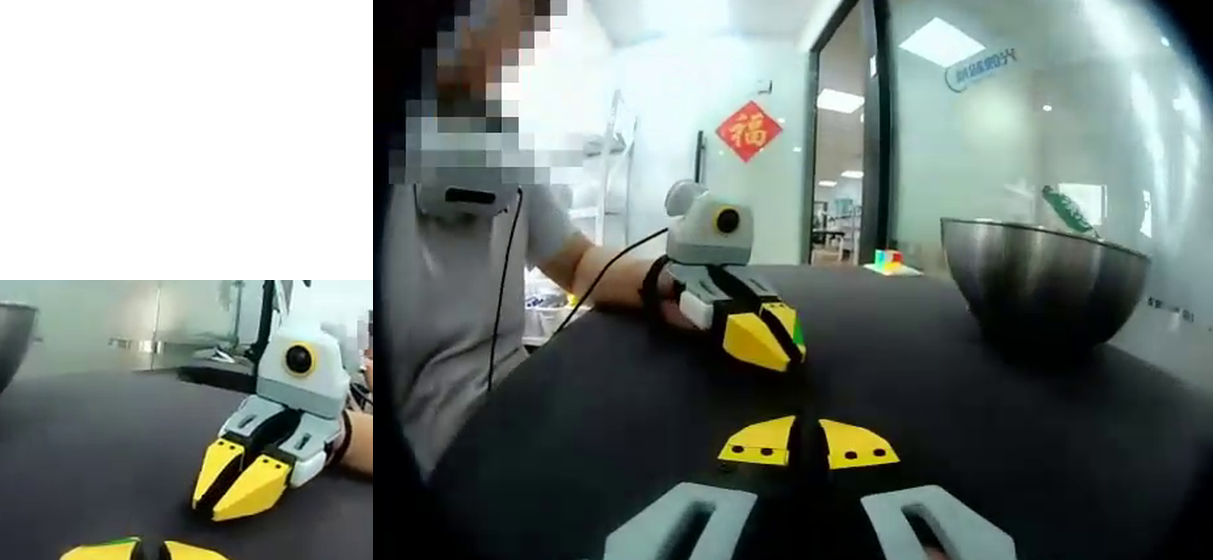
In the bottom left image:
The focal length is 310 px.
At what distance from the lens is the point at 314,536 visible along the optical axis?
0.186 metres

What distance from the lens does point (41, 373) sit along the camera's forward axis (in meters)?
0.575

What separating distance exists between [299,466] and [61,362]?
57.1 cm

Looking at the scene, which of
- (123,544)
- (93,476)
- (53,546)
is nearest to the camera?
(123,544)

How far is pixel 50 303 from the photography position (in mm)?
548

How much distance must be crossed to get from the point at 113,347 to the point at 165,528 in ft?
2.226

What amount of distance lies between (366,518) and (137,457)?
0.688 feet

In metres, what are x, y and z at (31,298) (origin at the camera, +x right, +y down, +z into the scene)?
(-0.291, -0.236, 0.501)

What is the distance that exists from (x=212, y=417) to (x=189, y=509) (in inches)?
10.20

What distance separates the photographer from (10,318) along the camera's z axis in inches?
8.05

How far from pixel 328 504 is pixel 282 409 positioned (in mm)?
90

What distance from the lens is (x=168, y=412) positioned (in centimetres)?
44.8

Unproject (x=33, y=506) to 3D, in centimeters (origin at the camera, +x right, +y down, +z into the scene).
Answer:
(-9.3, 5.5, 16.8)

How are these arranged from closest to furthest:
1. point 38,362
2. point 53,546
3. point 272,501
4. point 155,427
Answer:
point 53,546 < point 272,501 < point 155,427 < point 38,362

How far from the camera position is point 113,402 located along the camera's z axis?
457 mm

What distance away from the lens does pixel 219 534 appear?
17.8 centimetres

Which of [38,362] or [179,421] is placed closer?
[179,421]

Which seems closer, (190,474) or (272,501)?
(272,501)

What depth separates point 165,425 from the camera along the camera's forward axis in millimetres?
383

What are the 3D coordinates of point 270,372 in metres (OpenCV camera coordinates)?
(0.070, -0.039, 0.245)

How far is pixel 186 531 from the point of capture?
0.177 meters

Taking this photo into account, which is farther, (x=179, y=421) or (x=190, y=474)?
(x=179, y=421)

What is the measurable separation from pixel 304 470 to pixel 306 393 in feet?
0.226
